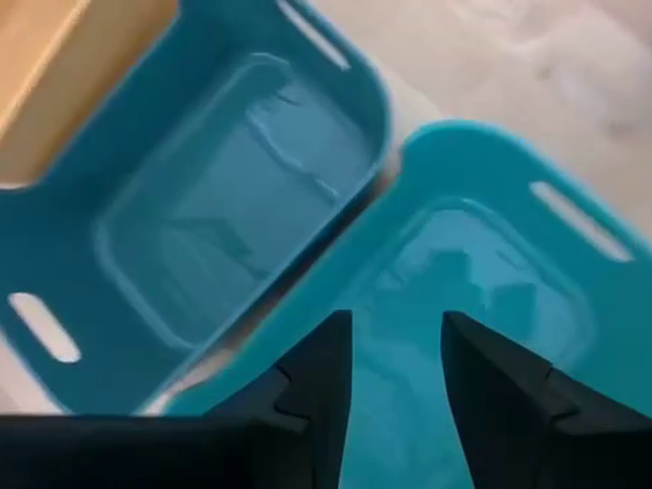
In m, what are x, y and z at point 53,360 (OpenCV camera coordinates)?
(-0.131, 0.056, 0.219)

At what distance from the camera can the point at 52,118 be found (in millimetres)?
235

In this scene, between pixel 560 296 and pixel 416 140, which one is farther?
pixel 560 296

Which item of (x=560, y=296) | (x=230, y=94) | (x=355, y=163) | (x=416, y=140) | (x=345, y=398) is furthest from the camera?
(x=230, y=94)

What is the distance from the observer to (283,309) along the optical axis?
0.210m

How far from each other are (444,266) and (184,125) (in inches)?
7.07

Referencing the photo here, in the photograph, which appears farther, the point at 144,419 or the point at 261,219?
the point at 261,219

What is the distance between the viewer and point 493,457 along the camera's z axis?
0.237 feet

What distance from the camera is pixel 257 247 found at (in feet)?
0.873

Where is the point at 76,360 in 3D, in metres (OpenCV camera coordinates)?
(-0.125, 0.059, 0.228)

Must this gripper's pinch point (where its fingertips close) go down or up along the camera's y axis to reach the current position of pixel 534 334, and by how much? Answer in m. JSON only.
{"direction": "down", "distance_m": 0.029}

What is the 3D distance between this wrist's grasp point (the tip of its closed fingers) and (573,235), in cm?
12.5

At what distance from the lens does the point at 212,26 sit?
24.2cm

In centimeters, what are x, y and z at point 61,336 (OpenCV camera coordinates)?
(-14.1, 4.9, 24.4)

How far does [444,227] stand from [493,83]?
85 millimetres

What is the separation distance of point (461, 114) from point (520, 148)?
0.093m

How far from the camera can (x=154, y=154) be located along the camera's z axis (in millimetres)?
282

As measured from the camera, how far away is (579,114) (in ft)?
0.743

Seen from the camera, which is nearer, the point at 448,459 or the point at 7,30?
the point at 448,459

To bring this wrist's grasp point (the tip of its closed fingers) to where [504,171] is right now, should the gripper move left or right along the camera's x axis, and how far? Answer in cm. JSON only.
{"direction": "right", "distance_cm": 5.7}

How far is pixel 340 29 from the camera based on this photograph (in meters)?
0.262

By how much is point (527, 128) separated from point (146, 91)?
0.210m

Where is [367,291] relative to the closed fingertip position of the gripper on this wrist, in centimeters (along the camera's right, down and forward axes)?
(0.6, 0.7, 14.0)

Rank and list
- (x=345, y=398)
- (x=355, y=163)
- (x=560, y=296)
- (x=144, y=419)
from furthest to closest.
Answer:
(x=355, y=163), (x=560, y=296), (x=345, y=398), (x=144, y=419)

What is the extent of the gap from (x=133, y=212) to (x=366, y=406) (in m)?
0.188

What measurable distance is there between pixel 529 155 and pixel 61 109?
0.228m

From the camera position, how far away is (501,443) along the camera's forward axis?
6.9cm
